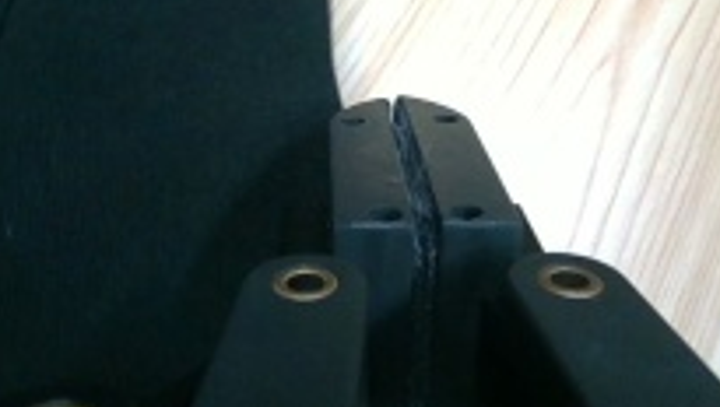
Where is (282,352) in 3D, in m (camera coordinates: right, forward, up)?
(-0.007, 0.066, -0.013)

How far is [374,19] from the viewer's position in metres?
0.132

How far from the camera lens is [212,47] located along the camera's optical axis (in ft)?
0.354

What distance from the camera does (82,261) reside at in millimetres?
95

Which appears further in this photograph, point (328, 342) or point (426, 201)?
point (426, 201)

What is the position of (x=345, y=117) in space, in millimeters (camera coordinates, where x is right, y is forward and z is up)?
(-2, 108, 12)

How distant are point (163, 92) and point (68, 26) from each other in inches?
0.62

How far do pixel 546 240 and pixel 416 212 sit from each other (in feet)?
0.159

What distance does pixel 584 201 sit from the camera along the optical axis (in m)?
0.136

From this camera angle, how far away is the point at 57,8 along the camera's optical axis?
0.102m

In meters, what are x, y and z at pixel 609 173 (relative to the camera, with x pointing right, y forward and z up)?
(0.045, 0.139, 0.005)

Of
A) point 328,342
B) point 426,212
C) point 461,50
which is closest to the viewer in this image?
point 328,342

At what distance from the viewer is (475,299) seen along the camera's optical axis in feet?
0.279

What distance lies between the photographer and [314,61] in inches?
4.47

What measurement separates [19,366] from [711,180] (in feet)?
0.401

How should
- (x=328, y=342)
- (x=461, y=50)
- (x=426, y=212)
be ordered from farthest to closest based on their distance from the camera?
1. (x=461, y=50)
2. (x=426, y=212)
3. (x=328, y=342)

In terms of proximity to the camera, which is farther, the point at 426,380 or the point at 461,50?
the point at 461,50

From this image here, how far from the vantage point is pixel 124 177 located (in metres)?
0.099

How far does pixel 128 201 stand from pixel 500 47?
0.074m

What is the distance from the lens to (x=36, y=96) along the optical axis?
0.098 metres

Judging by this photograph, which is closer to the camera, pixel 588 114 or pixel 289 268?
pixel 289 268

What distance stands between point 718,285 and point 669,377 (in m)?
0.086

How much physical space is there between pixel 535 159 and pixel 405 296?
5.9 centimetres
